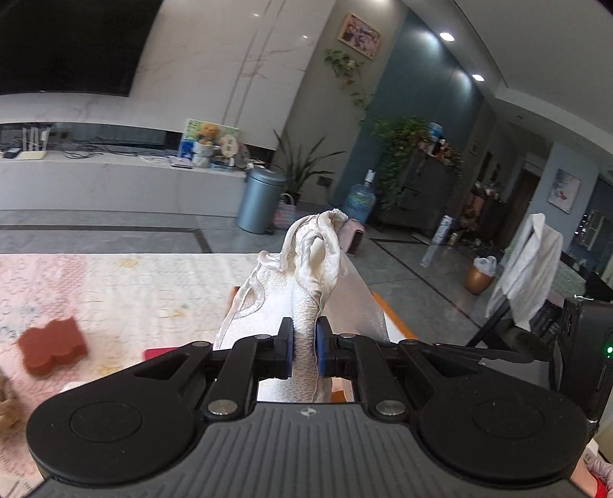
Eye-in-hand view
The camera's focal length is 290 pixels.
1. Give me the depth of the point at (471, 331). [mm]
Around 1721 millimetres.
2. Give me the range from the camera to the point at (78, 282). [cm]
Around 41.2 centimetres.
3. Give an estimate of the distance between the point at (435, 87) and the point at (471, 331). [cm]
Estimated: 258.0 centimetres.
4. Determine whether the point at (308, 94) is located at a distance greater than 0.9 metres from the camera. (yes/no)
Yes
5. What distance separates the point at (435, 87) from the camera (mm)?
About 2566 millimetres.
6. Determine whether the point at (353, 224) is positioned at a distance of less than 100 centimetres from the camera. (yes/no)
No
